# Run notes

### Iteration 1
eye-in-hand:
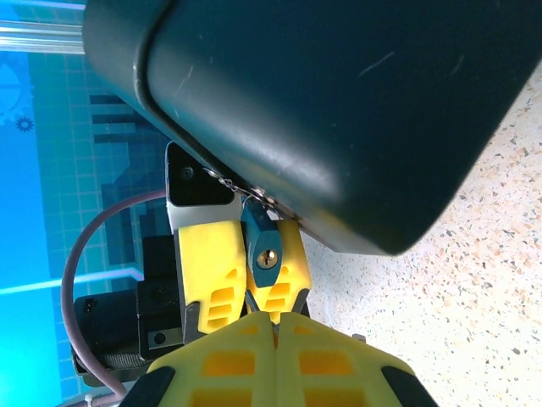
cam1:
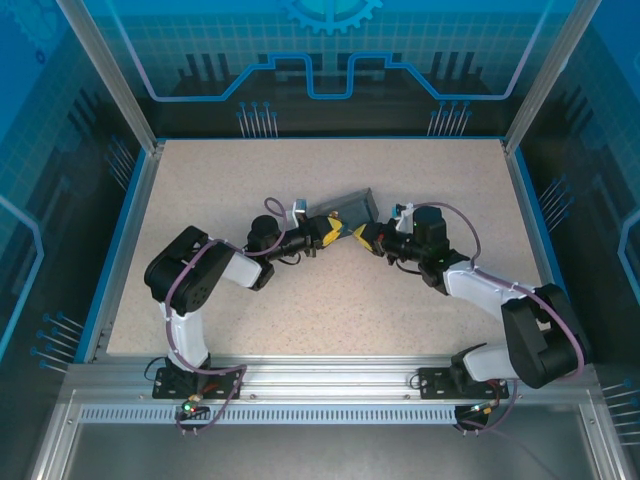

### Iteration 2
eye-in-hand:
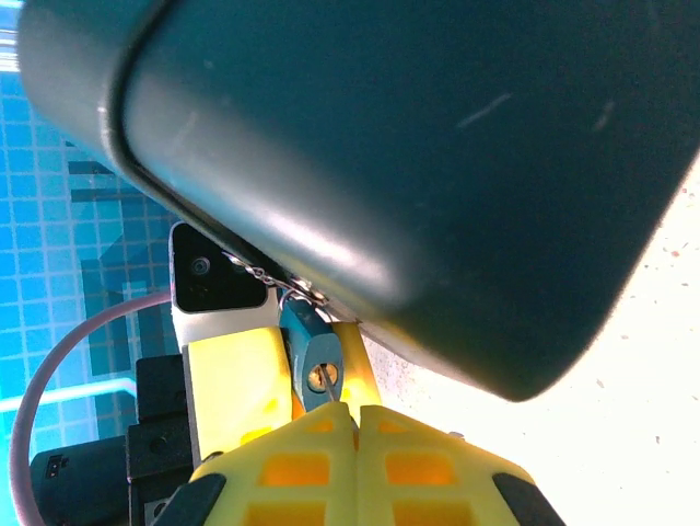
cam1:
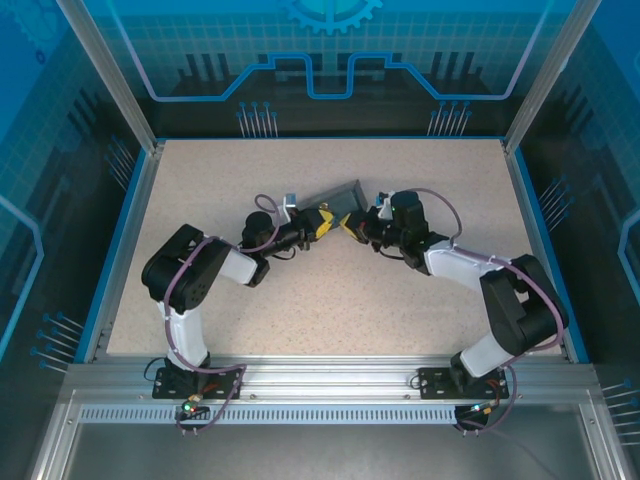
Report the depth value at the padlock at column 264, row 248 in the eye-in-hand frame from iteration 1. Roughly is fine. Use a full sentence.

The range from the camera to the padlock at column 264, row 248 in the eye-in-hand frame from iteration 1 is 13 centimetres.

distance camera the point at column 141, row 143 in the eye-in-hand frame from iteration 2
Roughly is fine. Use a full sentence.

Along the camera's viewing axis, the point at column 141, row 143 in the eye-in-hand frame from iteration 2 is 6 centimetres out.

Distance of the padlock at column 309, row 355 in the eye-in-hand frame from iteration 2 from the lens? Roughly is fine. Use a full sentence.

The distance between the lens and the padlock at column 309, row 355 in the eye-in-hand frame from iteration 2 is 11 centimetres.

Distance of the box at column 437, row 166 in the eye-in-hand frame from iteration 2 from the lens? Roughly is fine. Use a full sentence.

The box at column 437, row 166 in the eye-in-hand frame from iteration 2 lies at roughly 6 centimetres from the camera.

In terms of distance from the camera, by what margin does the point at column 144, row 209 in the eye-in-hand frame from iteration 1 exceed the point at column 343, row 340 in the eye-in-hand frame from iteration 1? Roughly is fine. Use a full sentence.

Measured from the camera, the point at column 144, row 209 in the eye-in-hand frame from iteration 1 sits behind the point at column 343, row 340 in the eye-in-hand frame from iteration 1 by 66 centimetres.

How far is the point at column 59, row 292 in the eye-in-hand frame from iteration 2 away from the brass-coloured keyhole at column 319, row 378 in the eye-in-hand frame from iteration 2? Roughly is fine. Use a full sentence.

Measured point to point, the point at column 59, row 292 in the eye-in-hand frame from iteration 2 and the brass-coloured keyhole at column 319, row 378 in the eye-in-hand frame from iteration 2 are 67 centimetres apart.

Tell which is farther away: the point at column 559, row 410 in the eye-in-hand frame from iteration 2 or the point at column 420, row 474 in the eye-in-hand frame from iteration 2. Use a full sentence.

Ranking the point at column 559, row 410 in the eye-in-hand frame from iteration 2 and the point at column 420, row 474 in the eye-in-hand frame from iteration 2 by depth, the farther comes out as the point at column 559, row 410 in the eye-in-hand frame from iteration 2.

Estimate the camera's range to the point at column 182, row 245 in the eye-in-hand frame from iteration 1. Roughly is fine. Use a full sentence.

Relative to the camera, the point at column 182, row 245 in the eye-in-hand frame from iteration 1 sits at a depth of 14 centimetres.

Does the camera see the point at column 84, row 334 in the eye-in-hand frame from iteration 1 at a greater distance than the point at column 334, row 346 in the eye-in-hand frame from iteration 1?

yes

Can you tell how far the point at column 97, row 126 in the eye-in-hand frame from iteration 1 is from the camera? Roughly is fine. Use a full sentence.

Looking through the camera, the point at column 97, row 126 in the eye-in-hand frame from iteration 1 is about 71 centimetres away.

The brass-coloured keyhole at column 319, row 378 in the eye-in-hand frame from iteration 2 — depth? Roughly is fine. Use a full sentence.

The brass-coloured keyhole at column 319, row 378 in the eye-in-hand frame from iteration 2 sits 11 centimetres from the camera.

